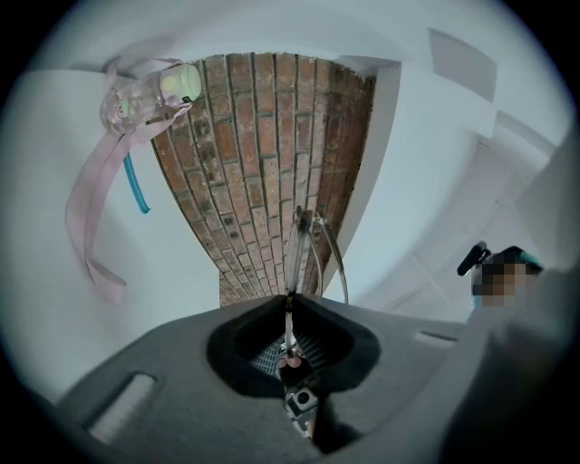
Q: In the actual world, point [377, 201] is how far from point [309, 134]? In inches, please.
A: About 14.5 inches
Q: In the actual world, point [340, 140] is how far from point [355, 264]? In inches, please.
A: About 30.7 inches
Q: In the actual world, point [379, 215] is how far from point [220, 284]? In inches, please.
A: About 38.1 inches
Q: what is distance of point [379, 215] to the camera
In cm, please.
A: About 57.1 centimeters
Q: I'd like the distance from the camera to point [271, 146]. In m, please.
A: About 0.381 meters
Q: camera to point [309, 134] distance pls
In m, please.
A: About 0.393 meters
